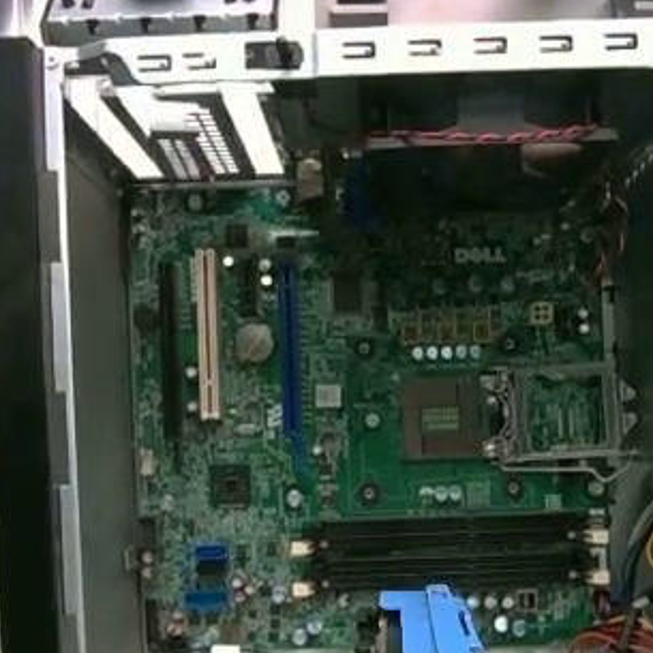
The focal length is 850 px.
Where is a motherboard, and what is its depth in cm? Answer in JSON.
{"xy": [380, 407], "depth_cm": 44.1}
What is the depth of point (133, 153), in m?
0.394
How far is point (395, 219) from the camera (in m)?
0.433
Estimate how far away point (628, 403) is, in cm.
42.4
